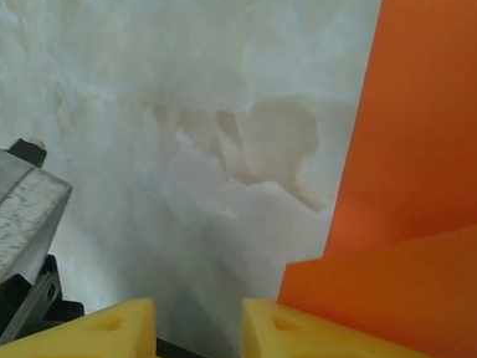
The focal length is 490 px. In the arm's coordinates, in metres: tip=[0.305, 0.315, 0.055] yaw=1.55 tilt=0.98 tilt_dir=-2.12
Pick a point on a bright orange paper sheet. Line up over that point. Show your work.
Bright orange paper sheet: pixel (473, 56)
Where the gripper would land: (339, 278)
Offset right in the image ≈ 0.034 m
Offset up in the image ≈ 0.050 m
Image right, in the arm's axes = (cos(yaw), sin(yaw)) = (cos(1.55), sin(1.55)) = (0.021, 1.000)
Image up, in the arm's axes = (-sin(yaw), cos(yaw)) = (-1.000, 0.021)
Move = offset right · image right + offset up · image up = 0.034 · (0.021, 1.000) + 0.050 · (-1.000, 0.021) = (-0.049, 0.035) m
New position = tip + move = (0.305, 0.315) + (-0.049, 0.035) = (0.256, 0.350) m
Distance to move = √((-0.049)² + 0.035²) = 0.060 m
Lined up already (within 0.02 m)? 0.060 ≥ 0.02, so no
